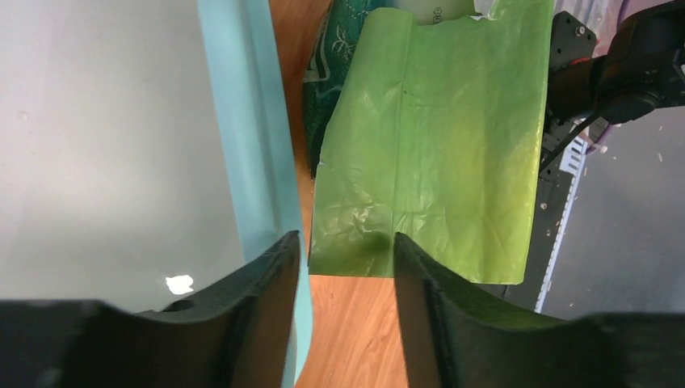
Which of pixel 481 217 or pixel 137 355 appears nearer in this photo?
pixel 137 355

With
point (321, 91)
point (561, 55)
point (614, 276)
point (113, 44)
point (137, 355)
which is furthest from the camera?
point (614, 276)

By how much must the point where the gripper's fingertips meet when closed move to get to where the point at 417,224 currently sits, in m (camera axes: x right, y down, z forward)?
(0.032, -0.005, 0.009)

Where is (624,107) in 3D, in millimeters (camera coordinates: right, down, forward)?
(257, -83, 321)

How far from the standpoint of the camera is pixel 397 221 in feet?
0.515

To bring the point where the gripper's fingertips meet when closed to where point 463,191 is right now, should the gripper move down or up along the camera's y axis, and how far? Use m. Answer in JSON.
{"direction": "up", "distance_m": 0.020}

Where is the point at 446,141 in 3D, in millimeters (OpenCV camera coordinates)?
(46, -26, 164)

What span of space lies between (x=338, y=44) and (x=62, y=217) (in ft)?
0.785

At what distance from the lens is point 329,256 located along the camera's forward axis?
0.148 metres

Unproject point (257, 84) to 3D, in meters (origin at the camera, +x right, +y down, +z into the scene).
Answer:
(-0.053, -0.066, 0.204)

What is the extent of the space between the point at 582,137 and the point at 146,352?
20.94 inches

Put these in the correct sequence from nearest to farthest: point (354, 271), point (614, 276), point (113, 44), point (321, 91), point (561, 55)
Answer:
1. point (354, 271)
2. point (321, 91)
3. point (113, 44)
4. point (561, 55)
5. point (614, 276)

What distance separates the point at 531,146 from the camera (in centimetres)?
15.1

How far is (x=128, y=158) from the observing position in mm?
271

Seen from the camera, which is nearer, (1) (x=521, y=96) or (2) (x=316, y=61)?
(1) (x=521, y=96)

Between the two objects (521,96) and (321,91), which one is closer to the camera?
(521,96)

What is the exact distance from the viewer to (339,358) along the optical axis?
349 millimetres

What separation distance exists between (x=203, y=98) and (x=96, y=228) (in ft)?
0.431

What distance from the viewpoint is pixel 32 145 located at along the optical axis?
249 millimetres

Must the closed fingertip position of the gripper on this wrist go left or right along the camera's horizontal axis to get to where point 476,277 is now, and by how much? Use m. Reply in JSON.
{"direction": "right", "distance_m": 0.059}

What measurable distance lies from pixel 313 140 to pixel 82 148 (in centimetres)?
17.5

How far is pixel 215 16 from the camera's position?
5.79 inches

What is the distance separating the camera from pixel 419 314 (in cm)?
9.4

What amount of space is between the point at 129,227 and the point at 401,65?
0.243 m

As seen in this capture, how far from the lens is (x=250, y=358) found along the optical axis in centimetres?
7.5

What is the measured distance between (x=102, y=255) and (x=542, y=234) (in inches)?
18.13

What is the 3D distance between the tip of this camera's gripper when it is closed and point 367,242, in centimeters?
1.0
